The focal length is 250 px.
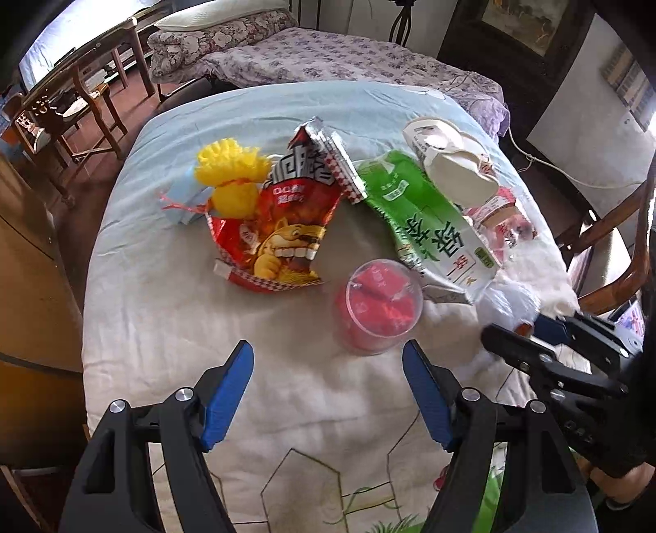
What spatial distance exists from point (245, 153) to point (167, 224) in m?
0.09

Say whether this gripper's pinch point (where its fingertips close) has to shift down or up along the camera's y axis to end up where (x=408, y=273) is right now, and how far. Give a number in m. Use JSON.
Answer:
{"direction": "up", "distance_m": 0.038}

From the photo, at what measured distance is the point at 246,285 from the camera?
0.469ft

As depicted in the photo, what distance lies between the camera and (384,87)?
0.848ft

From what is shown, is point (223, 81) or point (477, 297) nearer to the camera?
point (477, 297)

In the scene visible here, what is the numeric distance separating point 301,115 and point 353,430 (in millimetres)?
275

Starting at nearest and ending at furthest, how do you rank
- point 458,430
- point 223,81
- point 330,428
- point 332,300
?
1. point 458,430
2. point 330,428
3. point 332,300
4. point 223,81

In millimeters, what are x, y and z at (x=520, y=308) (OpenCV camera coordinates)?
(123, 19, 126)

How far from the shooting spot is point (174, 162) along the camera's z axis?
0.19m

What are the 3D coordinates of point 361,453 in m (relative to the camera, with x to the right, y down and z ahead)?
(0.019, 0.102, 0.121)

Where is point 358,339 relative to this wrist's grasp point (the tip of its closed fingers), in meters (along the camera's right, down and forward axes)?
(0.016, -0.002, 0.002)

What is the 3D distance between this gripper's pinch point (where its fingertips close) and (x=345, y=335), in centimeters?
1.8

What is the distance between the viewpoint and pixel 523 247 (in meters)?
0.19

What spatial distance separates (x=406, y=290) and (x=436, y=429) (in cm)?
7.7

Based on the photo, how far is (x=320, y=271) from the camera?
0.16m

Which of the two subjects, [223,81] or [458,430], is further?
[223,81]

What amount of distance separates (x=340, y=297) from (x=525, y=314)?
12.0 cm

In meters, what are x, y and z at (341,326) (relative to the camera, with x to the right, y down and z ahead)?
(0.008, 0.028, 0.149)

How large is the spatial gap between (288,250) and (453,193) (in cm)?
11.6

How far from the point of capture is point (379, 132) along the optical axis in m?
0.22

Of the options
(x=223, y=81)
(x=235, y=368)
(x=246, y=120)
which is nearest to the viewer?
(x=235, y=368)

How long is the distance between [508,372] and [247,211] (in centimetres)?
21.4

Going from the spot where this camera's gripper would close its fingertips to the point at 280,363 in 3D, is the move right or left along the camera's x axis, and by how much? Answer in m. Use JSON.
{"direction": "left", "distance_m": 0.028}

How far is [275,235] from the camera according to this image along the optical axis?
13.9cm

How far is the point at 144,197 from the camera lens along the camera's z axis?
0.18m

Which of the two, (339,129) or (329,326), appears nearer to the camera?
(329,326)

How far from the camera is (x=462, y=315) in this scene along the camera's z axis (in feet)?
0.51
